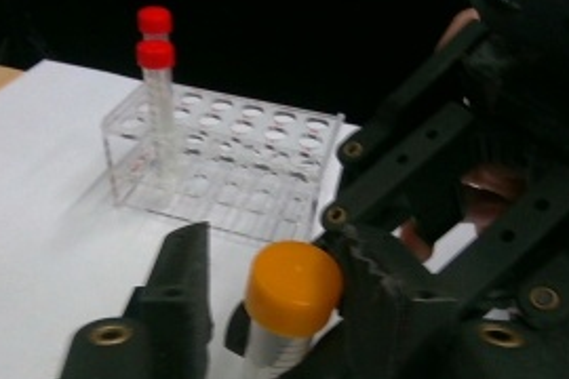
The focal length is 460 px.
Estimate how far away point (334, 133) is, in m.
0.32
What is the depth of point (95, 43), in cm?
116.7
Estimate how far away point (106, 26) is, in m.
1.10
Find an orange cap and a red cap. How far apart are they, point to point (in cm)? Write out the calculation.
Orange cap: pixel (293, 287), depth ~ 10.0 cm
Red cap: pixel (154, 51), depth ~ 26.9 cm
Offset in the image plane ~ 13.8 cm
Depth offset = 26.9 - 10.0 = 16.9 cm
Total distance = sqrt(offset in the image plane**2 + depth offset**2) = sqrt(13.8**2 + 16.9**2) = 21.8 cm
